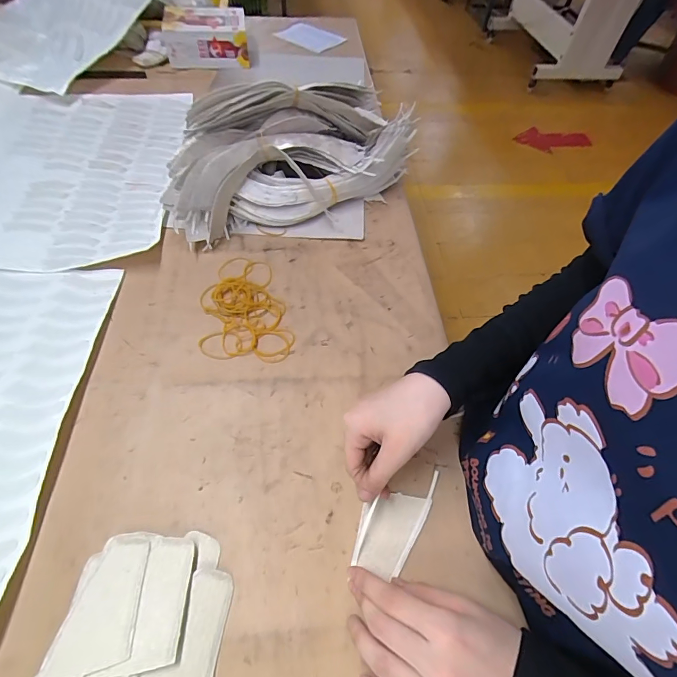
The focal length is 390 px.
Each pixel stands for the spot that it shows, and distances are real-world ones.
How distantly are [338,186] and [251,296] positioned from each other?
204mm

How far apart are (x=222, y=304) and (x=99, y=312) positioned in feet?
0.445

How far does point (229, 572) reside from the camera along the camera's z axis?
317 millimetres

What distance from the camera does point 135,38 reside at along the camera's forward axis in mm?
797

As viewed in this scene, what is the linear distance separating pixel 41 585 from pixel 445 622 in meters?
0.302

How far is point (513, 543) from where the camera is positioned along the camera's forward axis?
26.7cm

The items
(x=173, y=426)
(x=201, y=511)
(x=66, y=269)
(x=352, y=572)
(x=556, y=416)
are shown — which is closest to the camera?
(x=556, y=416)

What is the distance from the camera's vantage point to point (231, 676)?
0.284 meters

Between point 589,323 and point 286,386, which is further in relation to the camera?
point 286,386

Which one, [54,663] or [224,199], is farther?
[224,199]

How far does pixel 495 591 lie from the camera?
1.053 ft

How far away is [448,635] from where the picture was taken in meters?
0.255

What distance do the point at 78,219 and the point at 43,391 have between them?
0.261 m

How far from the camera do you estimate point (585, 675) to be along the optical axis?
25.9 cm

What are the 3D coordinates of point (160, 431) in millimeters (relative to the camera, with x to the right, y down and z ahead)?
(-172, 90, 381)

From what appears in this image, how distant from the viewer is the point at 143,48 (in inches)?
31.10

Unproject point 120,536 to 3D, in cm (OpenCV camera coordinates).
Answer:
(-17.8, 16.1, 32.0)

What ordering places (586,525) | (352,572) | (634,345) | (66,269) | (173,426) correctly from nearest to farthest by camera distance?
(634,345) → (586,525) → (352,572) → (173,426) → (66,269)

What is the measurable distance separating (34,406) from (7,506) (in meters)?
0.092

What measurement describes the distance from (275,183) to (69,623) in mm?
499

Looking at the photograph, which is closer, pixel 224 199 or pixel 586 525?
pixel 586 525

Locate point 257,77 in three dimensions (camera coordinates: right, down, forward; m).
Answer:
(-0.176, -0.567, 0.855)

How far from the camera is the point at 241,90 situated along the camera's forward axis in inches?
19.12
